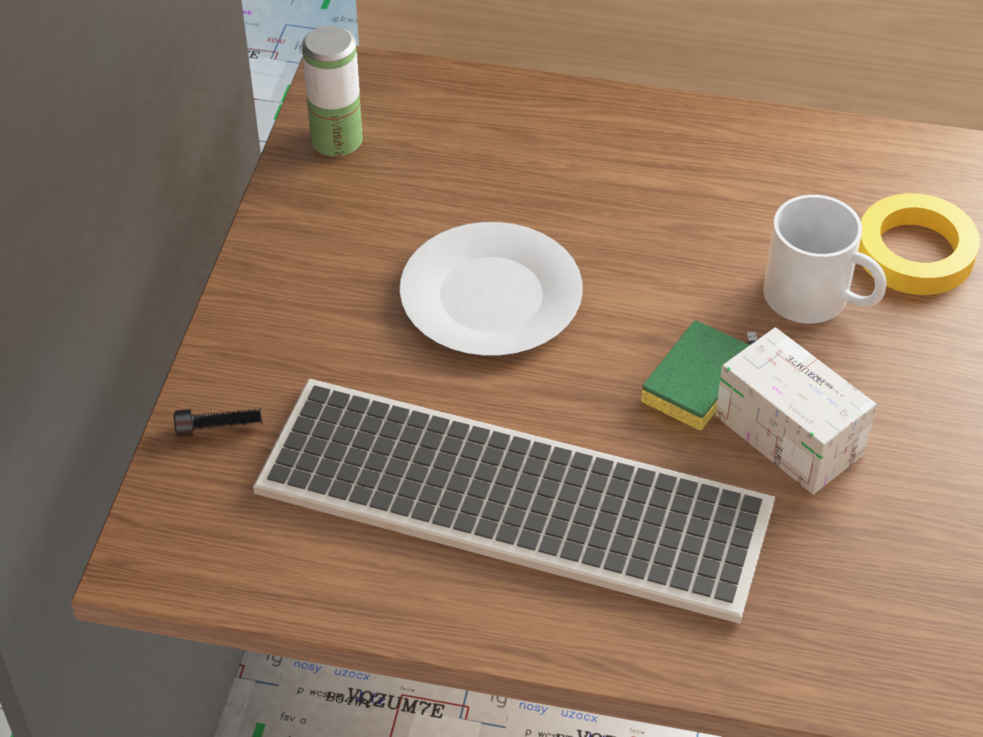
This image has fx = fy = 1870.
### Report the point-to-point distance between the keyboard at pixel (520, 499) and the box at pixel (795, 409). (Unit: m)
0.25 m.

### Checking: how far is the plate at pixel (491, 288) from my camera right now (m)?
1.79 m.

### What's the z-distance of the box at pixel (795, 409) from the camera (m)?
1.60 m.

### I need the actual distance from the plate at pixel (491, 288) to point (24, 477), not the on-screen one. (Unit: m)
0.47 m.

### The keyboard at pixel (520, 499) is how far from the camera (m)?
1.61 m.

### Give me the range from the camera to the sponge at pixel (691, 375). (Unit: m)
1.69 m.

